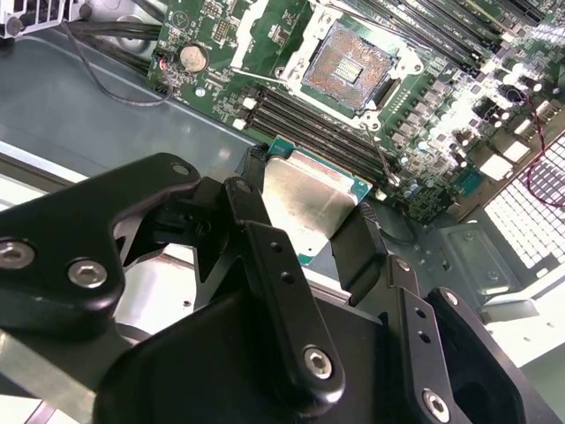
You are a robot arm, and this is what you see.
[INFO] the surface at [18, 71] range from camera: 22.5 cm
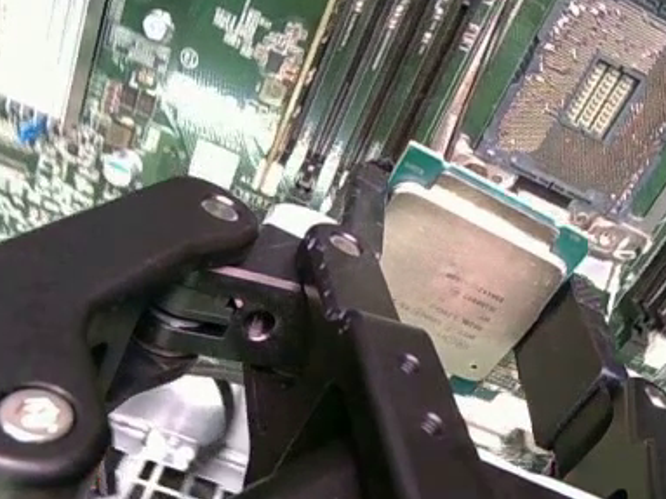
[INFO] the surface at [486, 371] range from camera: 16.0 cm
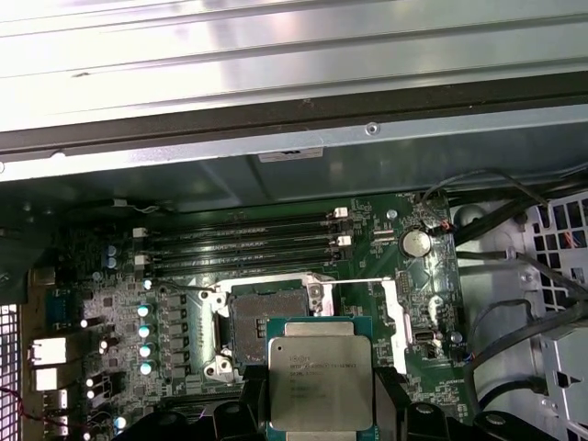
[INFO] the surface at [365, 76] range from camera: 31.1 cm
